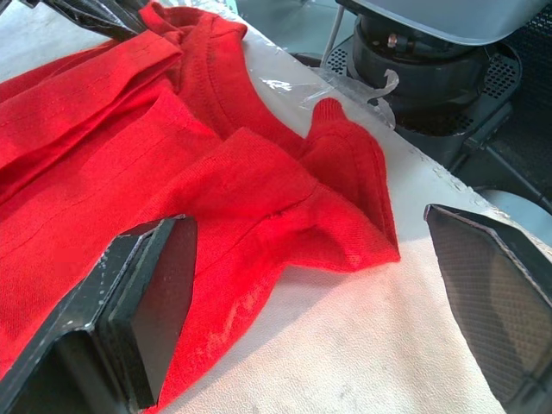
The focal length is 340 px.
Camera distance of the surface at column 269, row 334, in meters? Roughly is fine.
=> It's roughly 0.12 m from the lens.
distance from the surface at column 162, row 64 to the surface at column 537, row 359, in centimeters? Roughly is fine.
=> About 19 cm apart.
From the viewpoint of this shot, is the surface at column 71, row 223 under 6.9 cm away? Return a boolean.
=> False
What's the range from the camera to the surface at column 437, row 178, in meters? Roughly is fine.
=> 0.14 m or so.
